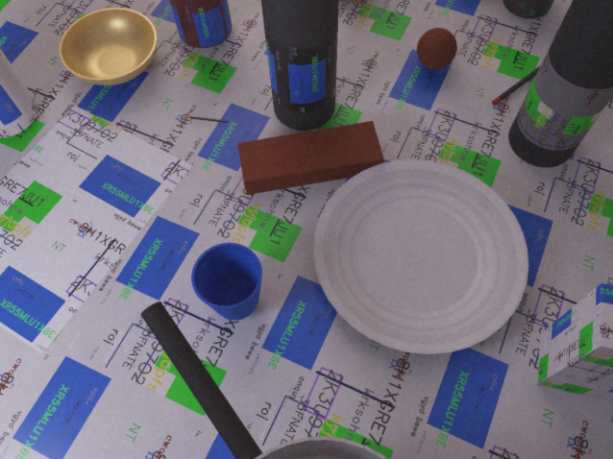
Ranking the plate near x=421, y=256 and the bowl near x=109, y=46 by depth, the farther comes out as the bowl.
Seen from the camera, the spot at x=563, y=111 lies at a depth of 26 inches.
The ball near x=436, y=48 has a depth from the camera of 31 inches.
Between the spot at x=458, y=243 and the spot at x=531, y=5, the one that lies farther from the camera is the spot at x=531, y=5.
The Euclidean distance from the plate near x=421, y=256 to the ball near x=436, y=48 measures 12 inches.
